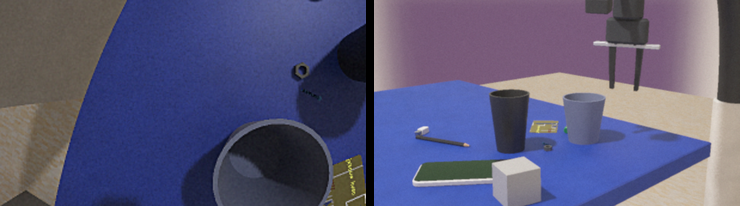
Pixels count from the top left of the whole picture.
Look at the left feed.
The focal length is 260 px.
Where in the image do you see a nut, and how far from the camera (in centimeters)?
(305, 67), 21.3 centimeters

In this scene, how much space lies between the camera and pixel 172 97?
23.3 centimetres

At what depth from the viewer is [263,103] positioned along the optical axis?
8.83 inches

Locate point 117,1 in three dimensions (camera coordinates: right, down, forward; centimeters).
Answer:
(-21.6, -32.7, 79.1)

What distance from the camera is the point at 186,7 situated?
228 mm

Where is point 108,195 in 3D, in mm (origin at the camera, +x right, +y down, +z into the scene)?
(-78, 91, 246)

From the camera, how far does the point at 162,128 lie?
0.773 feet

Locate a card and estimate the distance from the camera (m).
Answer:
(346, 198), 0.217 m

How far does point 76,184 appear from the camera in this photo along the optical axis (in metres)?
0.250

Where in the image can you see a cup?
[273,176]

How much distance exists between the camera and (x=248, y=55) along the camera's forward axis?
0.735 feet

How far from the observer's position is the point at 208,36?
0.745 feet

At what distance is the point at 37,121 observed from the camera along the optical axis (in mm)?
1241
